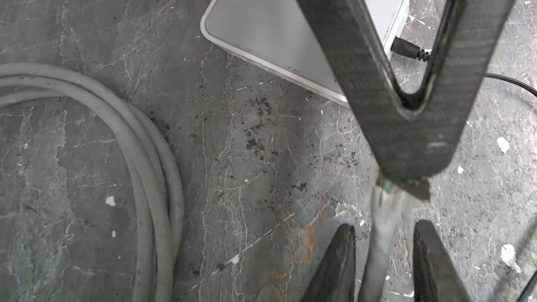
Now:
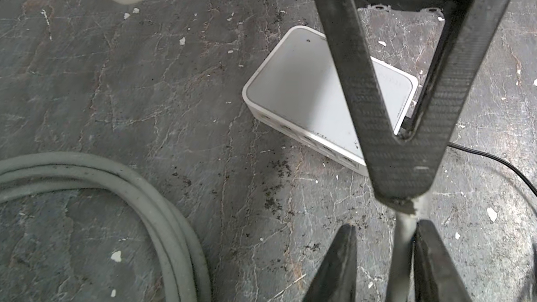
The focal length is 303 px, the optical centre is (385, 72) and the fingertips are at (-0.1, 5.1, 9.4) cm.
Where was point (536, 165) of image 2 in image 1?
out of view
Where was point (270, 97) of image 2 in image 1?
[231, 29]
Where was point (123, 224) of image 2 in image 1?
[111, 170]
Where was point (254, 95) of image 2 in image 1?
[213, 28]
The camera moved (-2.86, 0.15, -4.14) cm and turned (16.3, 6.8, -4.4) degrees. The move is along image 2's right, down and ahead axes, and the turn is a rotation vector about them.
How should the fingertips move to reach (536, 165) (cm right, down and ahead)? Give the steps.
Match in image 1: out of view, so can't triangulate
Depth by eye ≈ 21.8 cm
Right of the camera ≈ 11.0 cm
Down from the camera ≈ 6.3 cm
From the fingertips = (right, down, depth) − fingertips = (11.0, 6.3, 21.8) − (-0.1, 5.1, 9.4) = (11.1, 1.2, 12.4) cm
Would the fingertips close on that exact spot? no
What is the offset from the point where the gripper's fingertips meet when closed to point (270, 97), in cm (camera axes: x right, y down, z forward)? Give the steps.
Match in image 1: (231, 29)
Lens distortion: small
Corrected for the turn = (231, 29) rotated by (-16.3, -6.8, 4.4) degrees = (184, 102)
Disparity in x = 184 − 270 = -86 px
Pixels from centre = 184 − 385 = -201 px
Depth = (focal length × move right − pixels from centre × move ahead) / disparity = (303 × (-2.86) − (-201) × (-4.14)) / (-86) = (-866.58 − 832.14) / (-86) = -1698.72 / (-86) = 19.8 cm
Right of the camera = (x − centre x) × depth / focal length = (270 − 385) × 19.8 / 303 = -7.5 cm
Down from the camera = (y − centre y) × depth / focal length = (97 − 72) × 19.8 / 303 = 1.6 cm
From the fingertips = (right, down, depth) − fingertips = (-7.5, 1.6, 19.8) − (-0.1, 5.1, 9.4) = (-7.4, -3.5, 10.4) cm
Would the fingertips close on that exact spot? no
